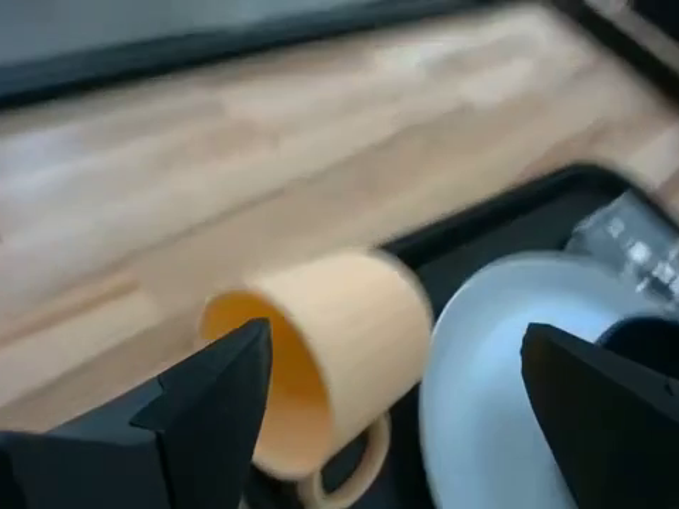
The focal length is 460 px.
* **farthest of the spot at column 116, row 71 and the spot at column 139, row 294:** the spot at column 116, row 71
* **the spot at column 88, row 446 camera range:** 45 millimetres
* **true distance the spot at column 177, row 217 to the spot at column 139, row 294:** 59 millimetres
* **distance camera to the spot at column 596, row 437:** 76 millimetres
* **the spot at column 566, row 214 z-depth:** 367 millimetres
